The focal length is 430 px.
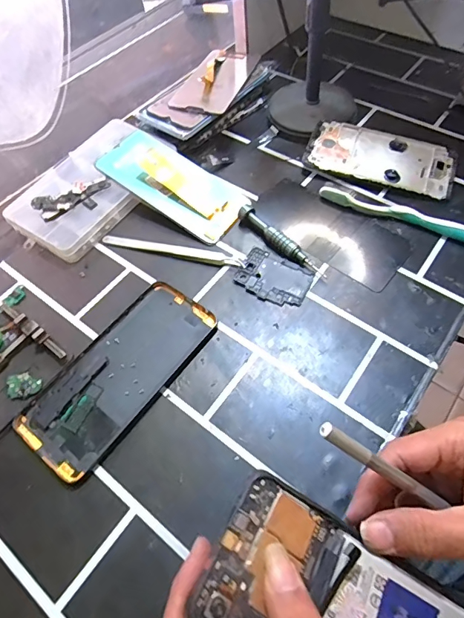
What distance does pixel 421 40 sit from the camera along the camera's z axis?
56.0 centimetres

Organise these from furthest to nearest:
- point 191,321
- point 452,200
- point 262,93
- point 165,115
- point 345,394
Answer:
point 262,93
point 165,115
point 452,200
point 191,321
point 345,394

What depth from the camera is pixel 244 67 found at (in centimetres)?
57.1

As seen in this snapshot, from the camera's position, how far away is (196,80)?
0.507m

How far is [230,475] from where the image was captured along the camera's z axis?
317mm

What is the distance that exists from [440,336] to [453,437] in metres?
0.131

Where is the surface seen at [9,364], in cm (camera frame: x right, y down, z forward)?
(-18.2, 4.4, 36.8)

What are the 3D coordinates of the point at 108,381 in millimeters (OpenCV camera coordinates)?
(-98, 57, 358)

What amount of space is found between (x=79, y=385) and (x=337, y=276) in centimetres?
23.7

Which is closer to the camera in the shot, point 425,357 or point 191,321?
point 425,357

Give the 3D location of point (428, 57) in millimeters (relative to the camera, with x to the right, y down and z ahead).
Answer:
(268, -342, 555)

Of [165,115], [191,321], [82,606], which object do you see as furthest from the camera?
[165,115]

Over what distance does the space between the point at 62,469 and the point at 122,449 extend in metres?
0.042

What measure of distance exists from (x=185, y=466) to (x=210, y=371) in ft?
0.242

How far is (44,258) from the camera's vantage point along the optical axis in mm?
432

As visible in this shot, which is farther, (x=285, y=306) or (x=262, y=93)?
(x=262, y=93)

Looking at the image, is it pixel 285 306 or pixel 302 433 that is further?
pixel 285 306

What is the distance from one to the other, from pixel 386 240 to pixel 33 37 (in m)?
0.385

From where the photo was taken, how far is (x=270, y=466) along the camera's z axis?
0.317 meters

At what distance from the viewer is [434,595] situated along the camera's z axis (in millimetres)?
229

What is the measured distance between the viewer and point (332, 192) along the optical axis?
429 mm

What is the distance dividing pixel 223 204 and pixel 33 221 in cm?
18.6

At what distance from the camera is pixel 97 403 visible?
1.148 feet
